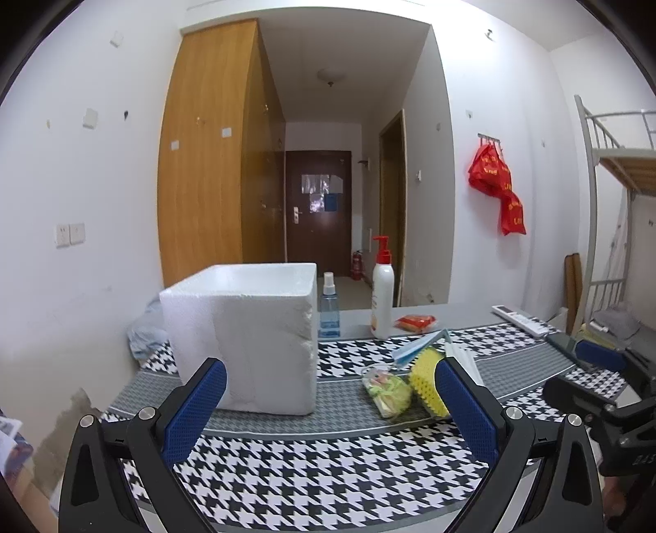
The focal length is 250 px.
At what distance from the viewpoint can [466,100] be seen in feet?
3.751

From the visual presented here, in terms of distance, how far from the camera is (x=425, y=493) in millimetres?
166

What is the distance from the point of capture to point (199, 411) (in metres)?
0.080

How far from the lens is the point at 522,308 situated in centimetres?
156.4

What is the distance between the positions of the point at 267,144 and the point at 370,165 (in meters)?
1.637

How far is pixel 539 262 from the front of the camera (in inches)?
58.21

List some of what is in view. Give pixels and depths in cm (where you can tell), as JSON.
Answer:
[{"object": "white foam box", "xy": [250, 335], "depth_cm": 25.4}, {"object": "yellow net", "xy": [426, 379]}, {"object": "small green pouch", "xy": [388, 389], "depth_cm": 30.0}]

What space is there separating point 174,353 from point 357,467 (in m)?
0.247

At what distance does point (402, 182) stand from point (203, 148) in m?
1.800

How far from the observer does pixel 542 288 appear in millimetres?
1539

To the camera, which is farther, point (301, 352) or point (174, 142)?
point (174, 142)

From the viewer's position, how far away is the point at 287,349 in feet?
0.851

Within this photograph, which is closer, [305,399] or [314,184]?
[305,399]

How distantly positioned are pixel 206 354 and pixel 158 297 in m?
1.435

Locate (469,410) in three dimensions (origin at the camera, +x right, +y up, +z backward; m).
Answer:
(0.052, -0.046, -0.075)

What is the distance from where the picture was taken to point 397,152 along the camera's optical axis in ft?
8.445

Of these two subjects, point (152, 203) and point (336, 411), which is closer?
point (336, 411)

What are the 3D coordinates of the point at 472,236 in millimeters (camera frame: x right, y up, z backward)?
(894, 307, -1390)
